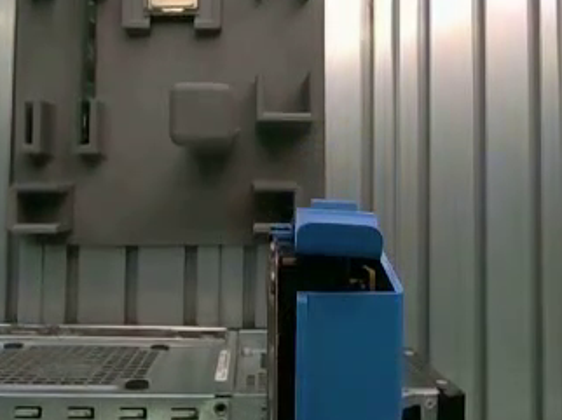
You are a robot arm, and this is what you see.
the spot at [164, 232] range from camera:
460 mm.
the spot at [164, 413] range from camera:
296 mm.
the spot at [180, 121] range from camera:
324 mm.
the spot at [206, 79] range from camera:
461 mm.
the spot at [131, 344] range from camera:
400 mm.
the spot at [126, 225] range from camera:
459 mm.
